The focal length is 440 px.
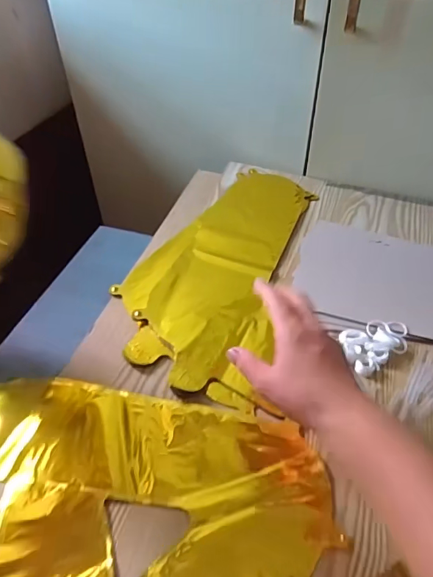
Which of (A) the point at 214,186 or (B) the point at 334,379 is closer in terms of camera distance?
(B) the point at 334,379

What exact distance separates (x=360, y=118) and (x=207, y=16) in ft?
0.941

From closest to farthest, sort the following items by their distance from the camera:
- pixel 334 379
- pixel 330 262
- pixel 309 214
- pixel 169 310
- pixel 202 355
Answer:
1. pixel 334 379
2. pixel 202 355
3. pixel 169 310
4. pixel 330 262
5. pixel 309 214

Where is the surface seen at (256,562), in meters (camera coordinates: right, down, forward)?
(0.032, 0.222, 0.347)

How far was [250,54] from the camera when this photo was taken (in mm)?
728

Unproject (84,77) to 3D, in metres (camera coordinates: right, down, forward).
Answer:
(-0.247, -0.393, 0.841)

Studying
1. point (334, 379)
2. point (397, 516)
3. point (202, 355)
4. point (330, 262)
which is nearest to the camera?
point (397, 516)

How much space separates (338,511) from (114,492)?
0.647ft

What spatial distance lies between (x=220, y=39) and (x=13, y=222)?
1.820ft

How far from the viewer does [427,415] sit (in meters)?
0.439

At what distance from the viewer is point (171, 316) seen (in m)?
0.523

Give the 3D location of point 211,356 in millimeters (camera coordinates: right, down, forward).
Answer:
(-6, 75, 480)

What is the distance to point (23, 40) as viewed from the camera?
90.0 cm

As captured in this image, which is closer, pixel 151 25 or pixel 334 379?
pixel 334 379

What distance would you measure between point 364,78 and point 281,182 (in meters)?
0.188

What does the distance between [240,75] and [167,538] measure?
0.690 metres

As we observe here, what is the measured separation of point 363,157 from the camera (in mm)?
706

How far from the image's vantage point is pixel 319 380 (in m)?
0.329

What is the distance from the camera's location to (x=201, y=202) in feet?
2.289

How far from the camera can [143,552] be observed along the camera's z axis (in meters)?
0.351

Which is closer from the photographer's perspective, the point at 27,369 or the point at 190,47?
the point at 27,369

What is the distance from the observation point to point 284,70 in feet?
2.399

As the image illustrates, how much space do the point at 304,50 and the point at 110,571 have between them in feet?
2.400
